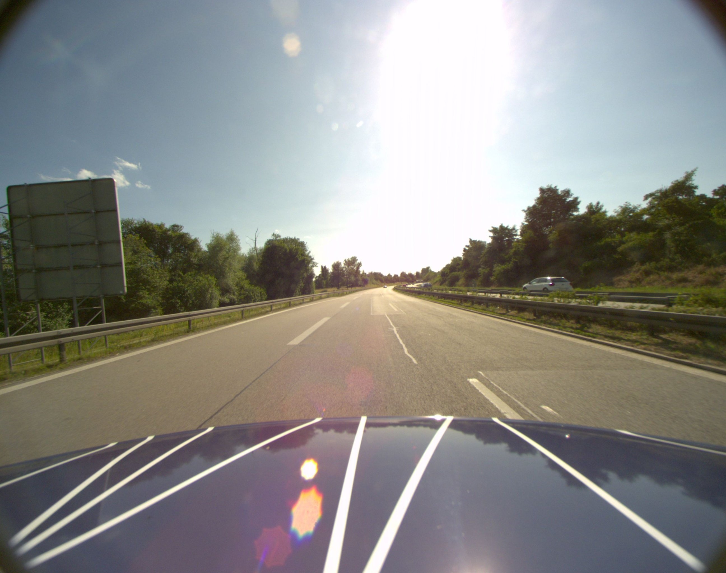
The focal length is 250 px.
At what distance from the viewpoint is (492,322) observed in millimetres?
10563

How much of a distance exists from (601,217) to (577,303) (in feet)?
112

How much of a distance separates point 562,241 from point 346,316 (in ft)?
115

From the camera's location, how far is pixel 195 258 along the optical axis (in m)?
33.1

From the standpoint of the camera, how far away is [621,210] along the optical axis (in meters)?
30.0

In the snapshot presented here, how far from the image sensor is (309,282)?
6678 cm

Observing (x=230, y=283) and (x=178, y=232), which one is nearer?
(x=178, y=232)

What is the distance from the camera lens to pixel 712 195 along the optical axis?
24240mm

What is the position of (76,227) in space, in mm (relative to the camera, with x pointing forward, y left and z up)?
(8163, 9209, 1983)

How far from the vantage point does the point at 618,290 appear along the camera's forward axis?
588 inches

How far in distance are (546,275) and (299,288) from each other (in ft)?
156

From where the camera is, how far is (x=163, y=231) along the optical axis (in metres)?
30.5

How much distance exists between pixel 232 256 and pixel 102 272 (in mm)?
32833

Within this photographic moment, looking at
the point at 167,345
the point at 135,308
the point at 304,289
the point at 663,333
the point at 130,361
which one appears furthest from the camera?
the point at 304,289

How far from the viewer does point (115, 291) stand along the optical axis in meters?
8.19

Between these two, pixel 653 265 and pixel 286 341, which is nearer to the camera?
pixel 286 341

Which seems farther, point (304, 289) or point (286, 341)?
point (304, 289)

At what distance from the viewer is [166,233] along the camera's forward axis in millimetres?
30129

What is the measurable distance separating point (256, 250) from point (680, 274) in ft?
224

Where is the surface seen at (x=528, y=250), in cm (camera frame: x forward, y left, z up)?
(3909, -2523, 594)

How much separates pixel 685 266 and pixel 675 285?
261 centimetres

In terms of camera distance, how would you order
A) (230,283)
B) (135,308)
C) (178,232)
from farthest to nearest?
(230,283)
(178,232)
(135,308)

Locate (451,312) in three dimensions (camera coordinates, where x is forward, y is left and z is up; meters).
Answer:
(14.58, -4.97, -1.33)
